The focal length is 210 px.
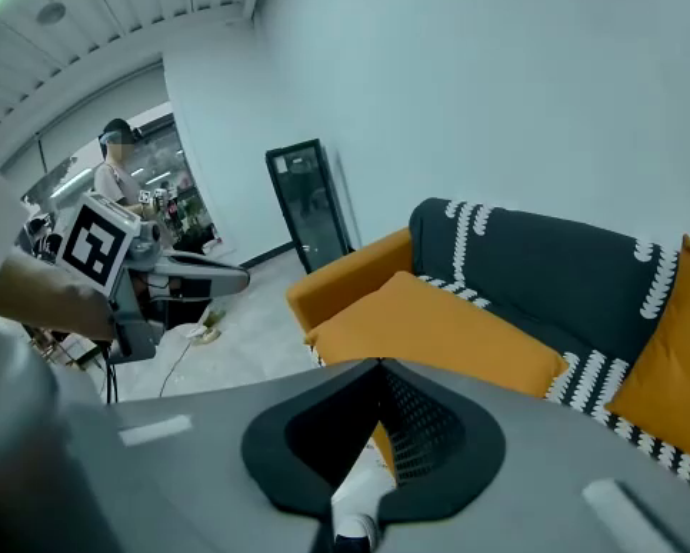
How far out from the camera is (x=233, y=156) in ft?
6.045

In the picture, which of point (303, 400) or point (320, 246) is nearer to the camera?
point (303, 400)

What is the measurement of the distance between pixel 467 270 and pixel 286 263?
189.1cm

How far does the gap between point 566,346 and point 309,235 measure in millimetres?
1564

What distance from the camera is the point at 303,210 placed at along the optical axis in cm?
149.4

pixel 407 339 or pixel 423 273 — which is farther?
pixel 423 273

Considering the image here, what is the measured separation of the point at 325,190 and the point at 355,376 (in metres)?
1.503

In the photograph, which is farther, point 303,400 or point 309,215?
point 309,215

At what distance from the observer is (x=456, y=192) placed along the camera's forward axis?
2.240 ft

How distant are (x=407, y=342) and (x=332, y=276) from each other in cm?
41.4

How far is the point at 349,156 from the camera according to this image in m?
1.210

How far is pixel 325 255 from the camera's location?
1.695m

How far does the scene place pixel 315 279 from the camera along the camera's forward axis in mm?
750

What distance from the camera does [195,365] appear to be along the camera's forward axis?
4.754 ft

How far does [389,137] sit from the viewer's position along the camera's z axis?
84.8 cm

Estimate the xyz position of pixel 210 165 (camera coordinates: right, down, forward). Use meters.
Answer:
(-1.328, -1.031, 1.805)

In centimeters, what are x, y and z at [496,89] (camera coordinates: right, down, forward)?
(39.9, -52.0, 37.3)
